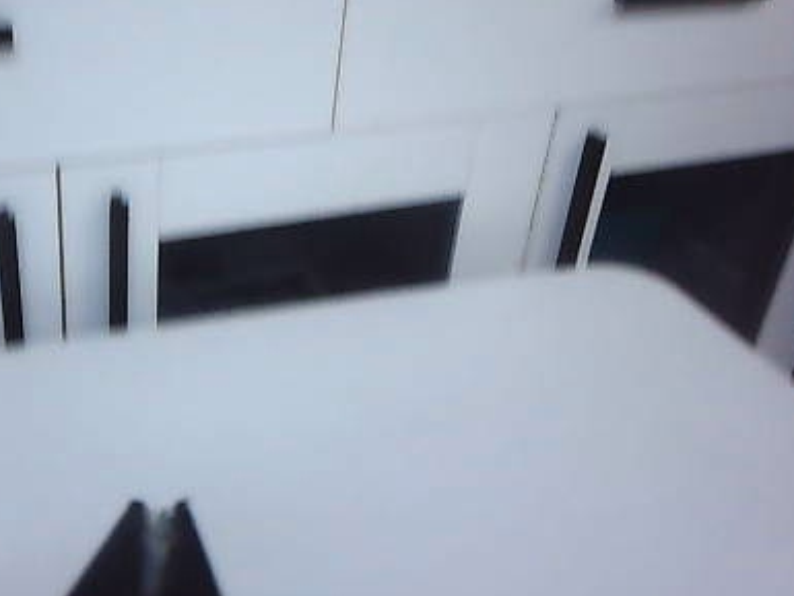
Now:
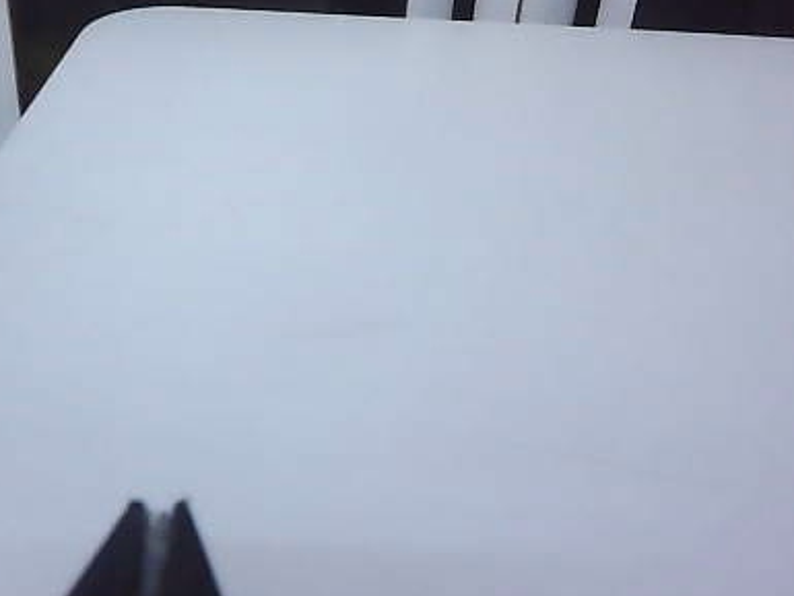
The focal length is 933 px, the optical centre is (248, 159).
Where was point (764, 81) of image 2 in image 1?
[248, 380]
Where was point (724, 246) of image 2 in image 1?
out of view
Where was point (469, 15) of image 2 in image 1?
[18, 330]
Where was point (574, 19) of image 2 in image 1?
[110, 313]
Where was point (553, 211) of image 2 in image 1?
out of view
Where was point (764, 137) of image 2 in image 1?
[244, 456]
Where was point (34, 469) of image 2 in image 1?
out of view
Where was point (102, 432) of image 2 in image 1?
out of view
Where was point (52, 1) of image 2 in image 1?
out of view
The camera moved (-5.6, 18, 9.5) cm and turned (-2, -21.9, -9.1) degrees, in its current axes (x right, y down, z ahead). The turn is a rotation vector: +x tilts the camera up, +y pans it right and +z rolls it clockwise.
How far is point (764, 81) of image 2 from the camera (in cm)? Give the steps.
Match in image 1: (248, 380)
Lens distortion: small
Without the rotation = (248, 380) rotated by (2, 21.9, 9.1) degrees = (584, 386)
Shift in y = 386 − 81 = 305 px
Pixels from centre = 386 − 159 = 227 px
Depth = (focal length × move down − pixels from centre × move ahead) ÷ shift = (933 × 18 − 227 × 9.5) ÷ 305 = (16794 − 2156.5) ÷ 305 = 14637.5 ÷ 305 = 48.0 cm
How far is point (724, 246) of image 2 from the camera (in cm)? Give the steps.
Match in image 1: out of view, so can't triangulate
Depth by eye ≈ 34.8 cm
